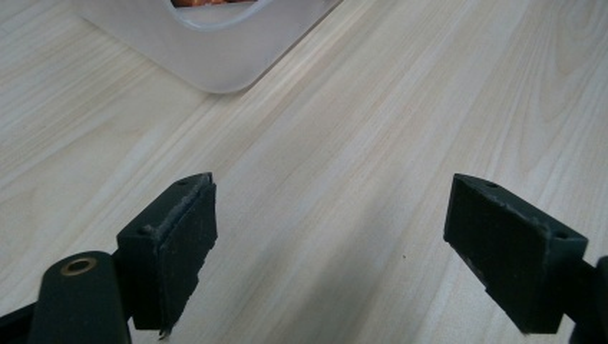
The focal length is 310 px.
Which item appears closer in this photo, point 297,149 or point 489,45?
point 297,149

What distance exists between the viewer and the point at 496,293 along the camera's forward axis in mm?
74

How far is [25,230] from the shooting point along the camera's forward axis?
0.134m

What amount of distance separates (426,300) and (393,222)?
0.034 metres

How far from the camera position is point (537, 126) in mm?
170

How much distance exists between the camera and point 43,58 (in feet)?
0.581

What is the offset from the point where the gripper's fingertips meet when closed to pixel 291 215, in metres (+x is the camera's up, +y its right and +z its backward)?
(-0.012, -0.015, -0.028)

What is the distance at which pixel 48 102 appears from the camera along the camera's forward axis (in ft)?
0.537

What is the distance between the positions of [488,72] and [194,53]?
167 millimetres

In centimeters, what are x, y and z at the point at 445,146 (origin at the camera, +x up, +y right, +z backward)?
(1.3, 7.3, -16.2)

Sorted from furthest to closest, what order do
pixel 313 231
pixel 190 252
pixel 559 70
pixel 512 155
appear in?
pixel 559 70 > pixel 512 155 > pixel 313 231 > pixel 190 252

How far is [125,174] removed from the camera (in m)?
0.148

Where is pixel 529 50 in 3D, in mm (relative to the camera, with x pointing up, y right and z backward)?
(77, 144, -196)

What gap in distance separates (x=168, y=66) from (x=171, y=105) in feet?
0.065

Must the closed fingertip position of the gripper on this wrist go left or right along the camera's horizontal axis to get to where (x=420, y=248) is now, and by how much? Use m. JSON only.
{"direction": "right", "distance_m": 0.042}

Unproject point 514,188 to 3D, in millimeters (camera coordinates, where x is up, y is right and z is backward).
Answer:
(-8, 103, -152)

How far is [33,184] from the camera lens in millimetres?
143

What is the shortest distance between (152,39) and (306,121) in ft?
0.274

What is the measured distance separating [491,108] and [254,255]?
0.151m

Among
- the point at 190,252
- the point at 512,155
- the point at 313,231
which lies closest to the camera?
the point at 190,252

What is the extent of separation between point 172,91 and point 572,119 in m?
0.223

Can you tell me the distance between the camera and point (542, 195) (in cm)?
15.1

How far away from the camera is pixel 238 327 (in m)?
0.121

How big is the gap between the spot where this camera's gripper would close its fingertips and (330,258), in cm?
3.6

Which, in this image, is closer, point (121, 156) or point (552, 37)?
point (121, 156)

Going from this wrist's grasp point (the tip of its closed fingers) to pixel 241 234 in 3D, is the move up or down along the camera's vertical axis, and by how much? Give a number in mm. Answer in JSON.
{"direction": "down", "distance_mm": 20}

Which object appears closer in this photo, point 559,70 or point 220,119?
point 220,119
